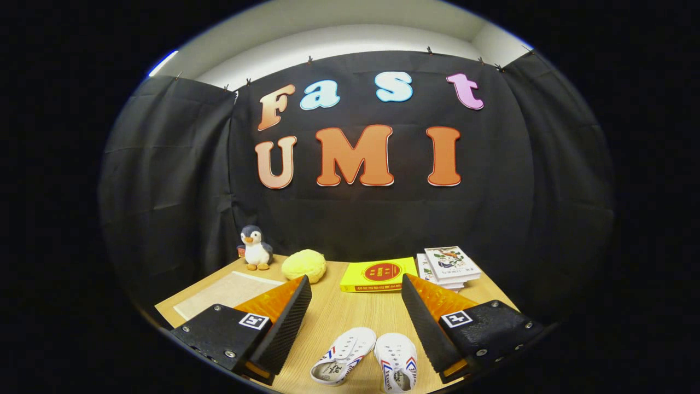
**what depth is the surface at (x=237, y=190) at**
~964 mm

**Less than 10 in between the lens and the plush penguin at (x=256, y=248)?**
No

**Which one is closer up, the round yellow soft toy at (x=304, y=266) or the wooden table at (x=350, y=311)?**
The wooden table

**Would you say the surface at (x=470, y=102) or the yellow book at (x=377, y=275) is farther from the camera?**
The surface at (x=470, y=102)

